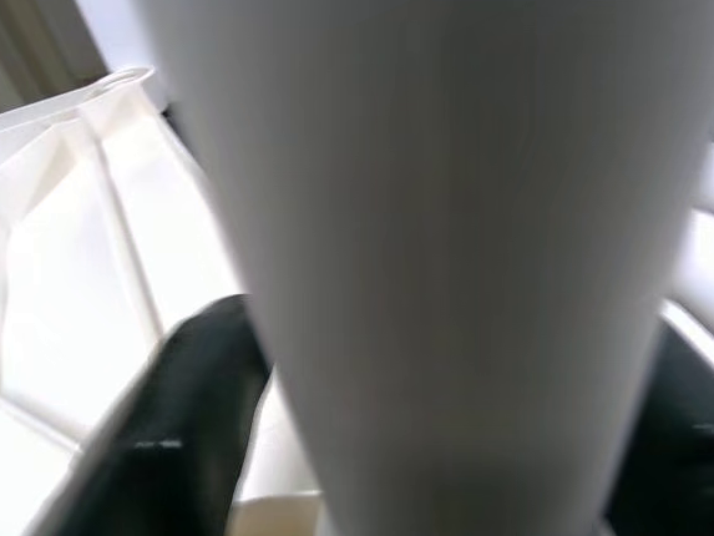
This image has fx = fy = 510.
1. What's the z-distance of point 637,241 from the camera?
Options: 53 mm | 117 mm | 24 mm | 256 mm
53 mm
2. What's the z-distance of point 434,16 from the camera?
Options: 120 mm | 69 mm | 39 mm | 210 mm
39 mm
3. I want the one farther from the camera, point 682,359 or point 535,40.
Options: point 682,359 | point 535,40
point 682,359
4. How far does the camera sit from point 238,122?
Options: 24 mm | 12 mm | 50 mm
50 mm
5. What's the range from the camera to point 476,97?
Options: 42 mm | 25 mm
42 mm
